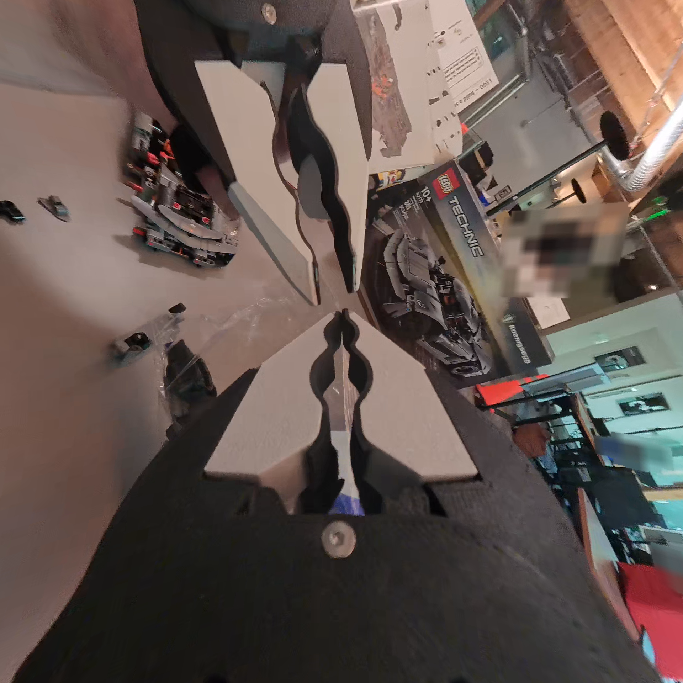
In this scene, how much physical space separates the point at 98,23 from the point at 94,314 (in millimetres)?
202

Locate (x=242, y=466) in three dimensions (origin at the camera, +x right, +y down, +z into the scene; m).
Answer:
(-0.023, 0.028, 0.065)

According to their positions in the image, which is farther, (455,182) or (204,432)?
(455,182)

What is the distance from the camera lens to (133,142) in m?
0.312

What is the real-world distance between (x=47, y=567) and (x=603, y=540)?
2.819 m

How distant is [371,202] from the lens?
25.17 inches

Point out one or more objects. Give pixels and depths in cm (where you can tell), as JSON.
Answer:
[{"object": "clear plastic parts bag", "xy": [236, 325]}, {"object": "pale table", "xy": [74, 480], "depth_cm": 21.1}, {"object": "half-built grey car", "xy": [177, 207], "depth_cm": 31.5}]

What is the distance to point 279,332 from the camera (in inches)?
16.18

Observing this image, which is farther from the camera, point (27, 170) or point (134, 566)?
point (27, 170)

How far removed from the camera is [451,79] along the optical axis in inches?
19.82

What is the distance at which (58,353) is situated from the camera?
230 mm

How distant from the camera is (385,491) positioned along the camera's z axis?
0.245ft

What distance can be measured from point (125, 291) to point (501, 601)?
0.348 metres

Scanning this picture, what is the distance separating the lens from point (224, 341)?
1.122 ft

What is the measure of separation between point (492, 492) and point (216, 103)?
155mm

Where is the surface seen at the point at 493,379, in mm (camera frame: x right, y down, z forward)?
(263, 65, 497)

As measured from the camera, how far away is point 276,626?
40mm

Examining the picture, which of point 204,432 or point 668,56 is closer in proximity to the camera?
point 204,432
